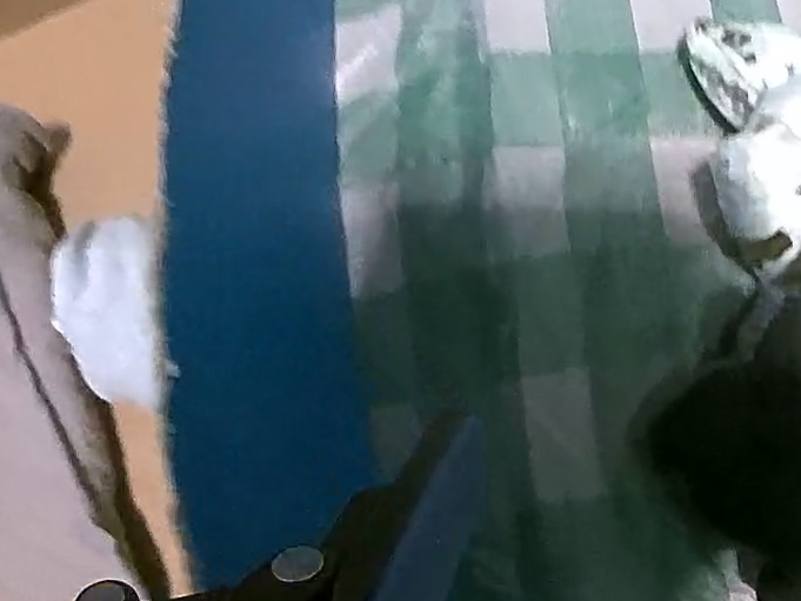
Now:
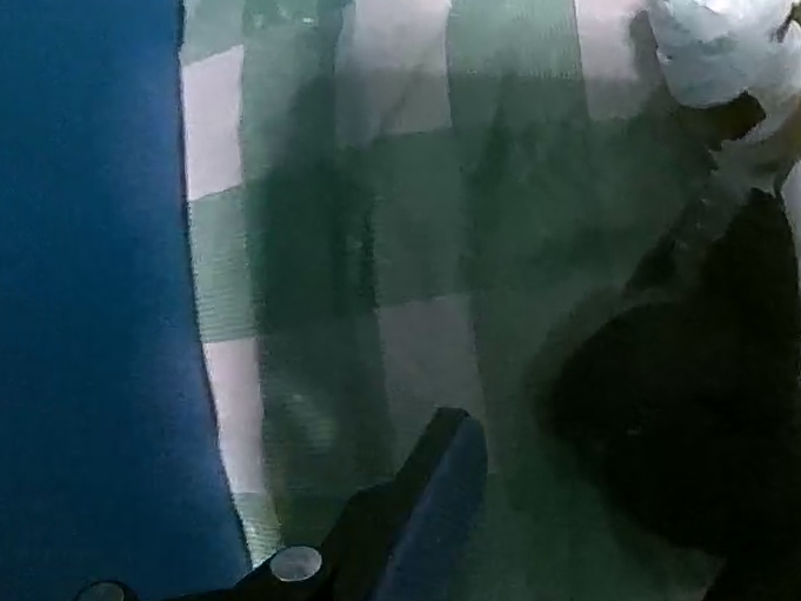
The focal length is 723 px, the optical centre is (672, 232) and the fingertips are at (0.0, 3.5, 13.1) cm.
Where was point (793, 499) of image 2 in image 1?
out of view
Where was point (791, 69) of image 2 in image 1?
out of view
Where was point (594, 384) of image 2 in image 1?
[677, 428]
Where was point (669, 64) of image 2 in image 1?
[728, 210]
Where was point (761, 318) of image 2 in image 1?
[795, 377]
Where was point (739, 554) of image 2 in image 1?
[779, 551]
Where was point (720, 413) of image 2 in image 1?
[765, 447]
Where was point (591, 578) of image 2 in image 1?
[673, 573]
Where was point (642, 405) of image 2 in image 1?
[716, 438]
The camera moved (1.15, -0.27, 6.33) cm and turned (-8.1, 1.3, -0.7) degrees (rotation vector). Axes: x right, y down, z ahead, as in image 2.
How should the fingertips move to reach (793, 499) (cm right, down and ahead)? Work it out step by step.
In image 1: out of view, so can't triangulate
Estimated depth: about 12.3 cm
Right of the camera: about 2.2 cm
Down from the camera: about 4.8 cm
Offset = (right, down, depth) - fingertips = (2.2, 4.8, 12.3) - (0.0, 3.5, 13.1) = (2.2, 1.3, -0.8) cm
Between the fingers? maybe
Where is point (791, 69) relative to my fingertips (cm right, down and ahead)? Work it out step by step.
In image 1: out of view, so can't triangulate
Estimated depth: about 12.4 cm
Right of the camera = (x - centre x) * depth / focal length = (791 - 672) * 12.4 / 723 = 2.0 cm
Down from the camera = (y - centre y) * depth / focal length = (69 - 232) * 12.4 / 723 = -2.8 cm
Offset = (right, down, depth) - fingertips = (2.0, -2.8, 12.4) - (0.0, 3.5, 13.1) = (2.0, -6.3, -0.7) cm
Between the fingers? no
